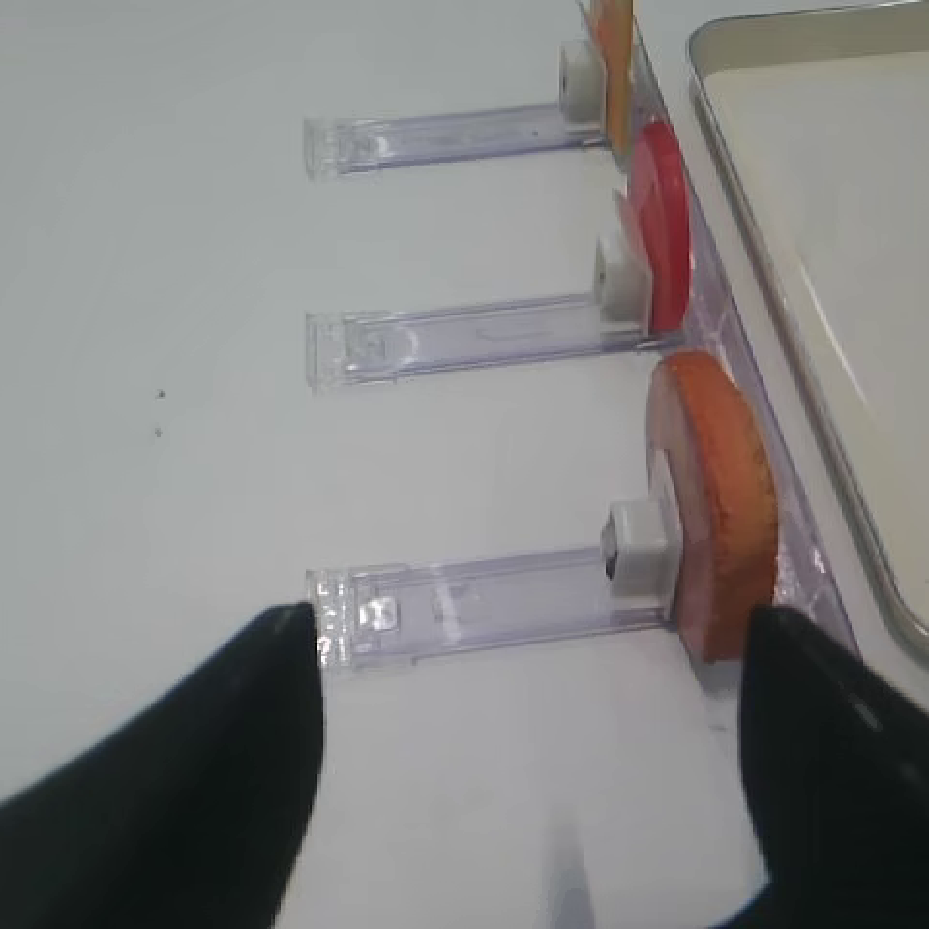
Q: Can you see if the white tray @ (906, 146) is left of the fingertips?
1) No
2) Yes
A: 1)
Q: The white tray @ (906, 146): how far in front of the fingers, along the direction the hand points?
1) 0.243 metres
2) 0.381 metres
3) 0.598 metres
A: 2)
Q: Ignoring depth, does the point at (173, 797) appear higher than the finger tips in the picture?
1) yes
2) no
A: 2)
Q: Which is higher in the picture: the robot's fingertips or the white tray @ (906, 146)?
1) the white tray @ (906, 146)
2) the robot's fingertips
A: 1)
